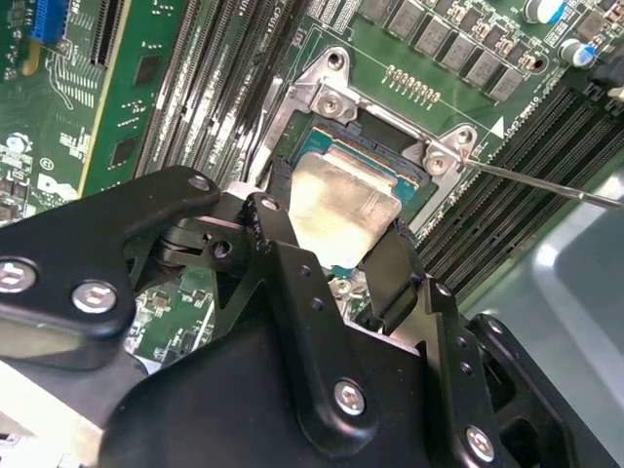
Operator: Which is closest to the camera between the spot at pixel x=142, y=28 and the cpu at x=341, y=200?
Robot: spot at pixel x=142, y=28
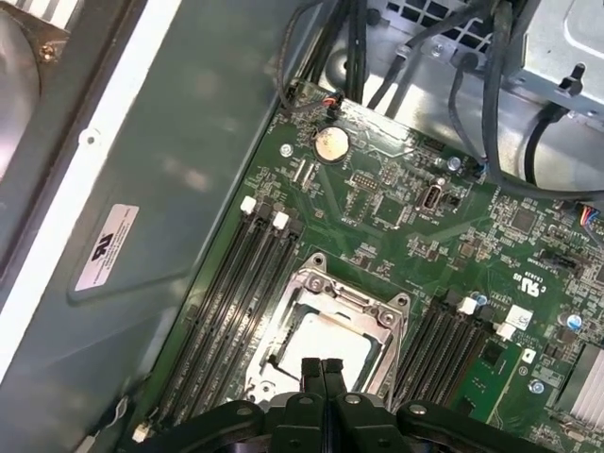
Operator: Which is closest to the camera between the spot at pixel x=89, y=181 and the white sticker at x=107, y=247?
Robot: spot at pixel x=89, y=181
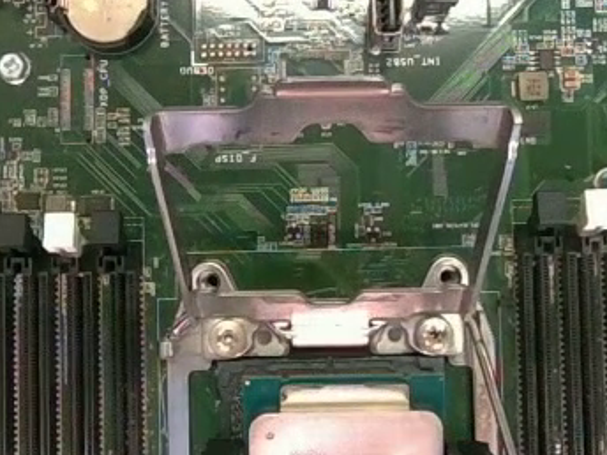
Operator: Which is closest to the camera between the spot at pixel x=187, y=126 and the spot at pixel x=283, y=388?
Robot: spot at pixel x=187, y=126
